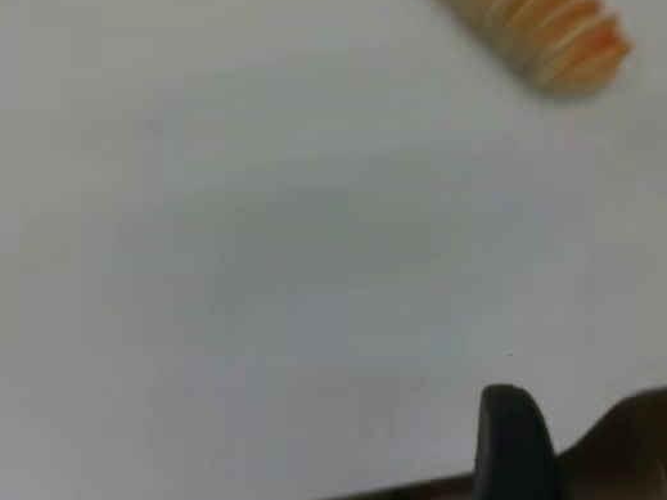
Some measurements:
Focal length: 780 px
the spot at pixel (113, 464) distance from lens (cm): 40.6
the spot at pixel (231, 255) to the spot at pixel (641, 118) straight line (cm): 24.9
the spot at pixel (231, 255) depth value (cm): 44.1
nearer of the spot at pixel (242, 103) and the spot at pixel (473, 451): spot at pixel (473, 451)
